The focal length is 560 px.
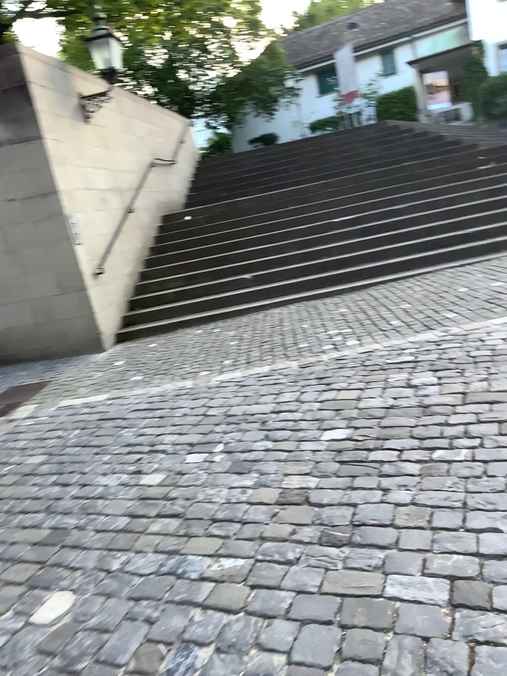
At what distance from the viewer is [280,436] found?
3250 mm

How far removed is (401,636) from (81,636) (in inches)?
42.7

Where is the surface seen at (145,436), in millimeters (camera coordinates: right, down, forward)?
(-706, 694, 3717)

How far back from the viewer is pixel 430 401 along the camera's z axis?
3.20 metres

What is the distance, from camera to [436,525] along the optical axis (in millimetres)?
2096

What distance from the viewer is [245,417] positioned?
12.1ft

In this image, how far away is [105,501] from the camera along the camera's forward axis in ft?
9.51

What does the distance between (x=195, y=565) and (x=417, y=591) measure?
863 mm

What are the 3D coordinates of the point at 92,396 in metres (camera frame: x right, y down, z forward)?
(-1.41, 0.58, 4.97)

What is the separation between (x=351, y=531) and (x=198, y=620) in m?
0.67

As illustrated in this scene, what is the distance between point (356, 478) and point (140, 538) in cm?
101

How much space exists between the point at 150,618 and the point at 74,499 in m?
1.20

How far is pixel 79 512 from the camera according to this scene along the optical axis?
2.86 m

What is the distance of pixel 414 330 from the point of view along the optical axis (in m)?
4.70

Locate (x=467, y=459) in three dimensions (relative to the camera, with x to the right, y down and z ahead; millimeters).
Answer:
(957, 573, 2504)

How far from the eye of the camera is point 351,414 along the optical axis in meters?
3.29

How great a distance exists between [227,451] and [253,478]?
1.36 feet

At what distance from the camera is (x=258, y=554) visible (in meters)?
2.19
